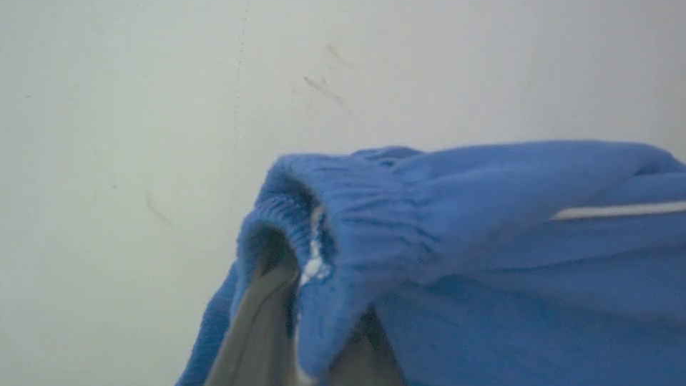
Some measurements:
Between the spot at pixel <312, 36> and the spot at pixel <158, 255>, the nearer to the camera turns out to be the spot at pixel <312, 36>.
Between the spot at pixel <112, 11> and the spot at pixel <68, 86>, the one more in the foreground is the spot at pixel <68, 86>.
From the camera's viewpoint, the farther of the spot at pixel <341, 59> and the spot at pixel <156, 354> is the spot at pixel <156, 354>.
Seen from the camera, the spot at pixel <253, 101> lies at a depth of 241 mm.
